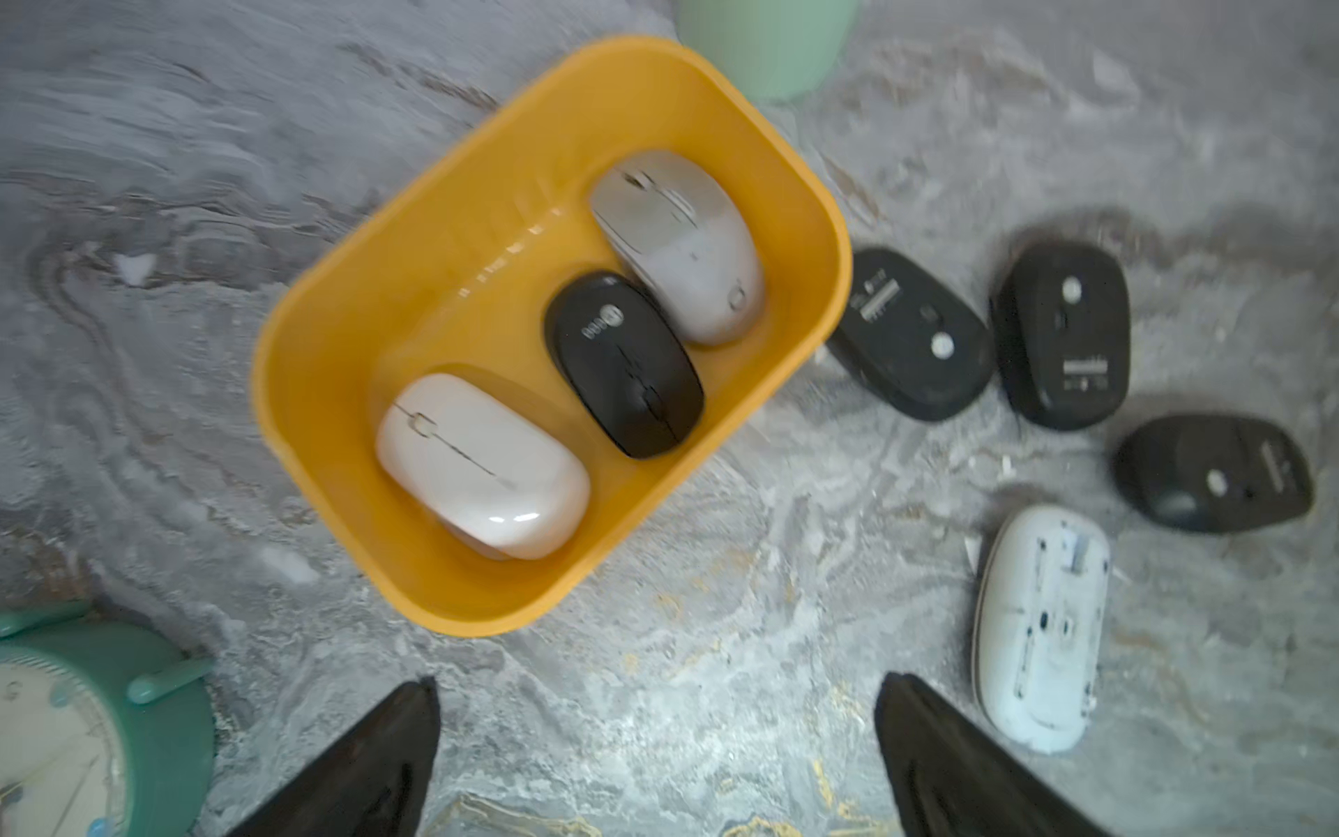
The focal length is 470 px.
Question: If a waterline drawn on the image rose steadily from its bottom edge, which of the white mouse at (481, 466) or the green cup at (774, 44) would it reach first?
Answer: The white mouse.

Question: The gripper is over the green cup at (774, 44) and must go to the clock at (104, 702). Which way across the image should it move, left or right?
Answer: Left.

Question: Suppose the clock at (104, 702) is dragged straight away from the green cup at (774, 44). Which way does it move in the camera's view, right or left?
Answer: Left.

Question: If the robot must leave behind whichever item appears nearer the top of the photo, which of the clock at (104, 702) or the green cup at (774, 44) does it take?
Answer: The clock.

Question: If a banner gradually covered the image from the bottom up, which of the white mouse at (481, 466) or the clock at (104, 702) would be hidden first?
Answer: The clock.

